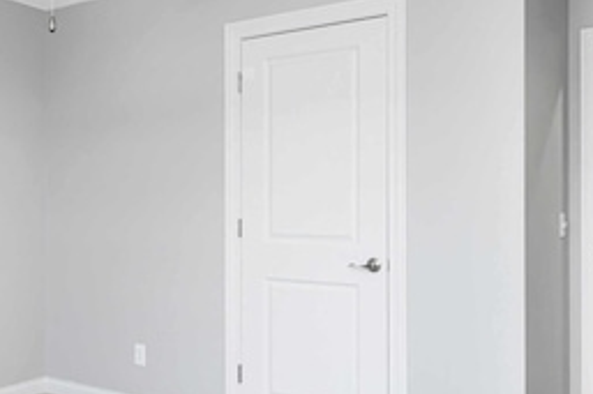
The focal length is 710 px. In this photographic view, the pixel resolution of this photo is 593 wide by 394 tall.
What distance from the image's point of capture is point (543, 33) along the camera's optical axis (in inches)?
132

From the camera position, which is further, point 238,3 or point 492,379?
point 238,3

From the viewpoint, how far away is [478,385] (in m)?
3.00

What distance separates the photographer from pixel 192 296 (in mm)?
3704

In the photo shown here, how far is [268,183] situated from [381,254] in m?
0.66

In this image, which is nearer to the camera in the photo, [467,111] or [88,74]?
[467,111]

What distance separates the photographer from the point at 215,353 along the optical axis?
362 centimetres

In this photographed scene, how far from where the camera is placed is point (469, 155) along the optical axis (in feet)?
9.98

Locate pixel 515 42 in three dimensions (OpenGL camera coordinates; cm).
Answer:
(83, 60, -297)

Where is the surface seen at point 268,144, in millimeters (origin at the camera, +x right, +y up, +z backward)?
(-153, 257, -3490)

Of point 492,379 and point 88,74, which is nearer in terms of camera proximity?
point 492,379

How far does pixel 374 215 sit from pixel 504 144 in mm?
607

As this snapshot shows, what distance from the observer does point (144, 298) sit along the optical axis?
3845 millimetres

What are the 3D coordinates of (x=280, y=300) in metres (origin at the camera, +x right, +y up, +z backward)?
(-0.10, -0.51, -3.47)

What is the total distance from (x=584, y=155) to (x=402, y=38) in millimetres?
1334

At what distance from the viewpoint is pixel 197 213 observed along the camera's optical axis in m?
3.70

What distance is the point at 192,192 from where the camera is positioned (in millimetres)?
3721

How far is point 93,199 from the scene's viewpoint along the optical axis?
403 centimetres

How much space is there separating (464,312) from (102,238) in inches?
80.9

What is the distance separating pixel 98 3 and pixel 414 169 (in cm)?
214

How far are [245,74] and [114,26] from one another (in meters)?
0.97
